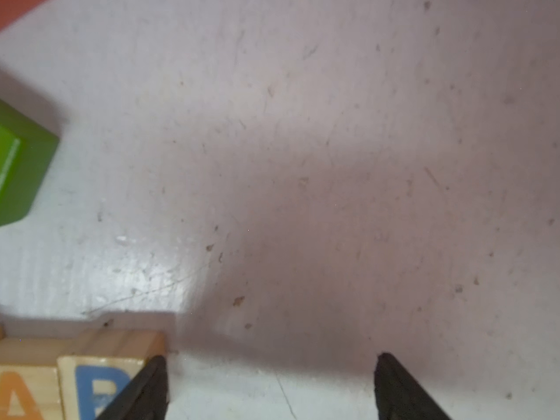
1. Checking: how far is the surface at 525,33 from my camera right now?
89 mm
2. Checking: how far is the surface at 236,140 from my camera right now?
95 mm
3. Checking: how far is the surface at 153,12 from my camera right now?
87 mm
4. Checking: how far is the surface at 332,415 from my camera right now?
114 mm
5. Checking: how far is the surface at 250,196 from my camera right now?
98 mm
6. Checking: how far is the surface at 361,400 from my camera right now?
113 mm
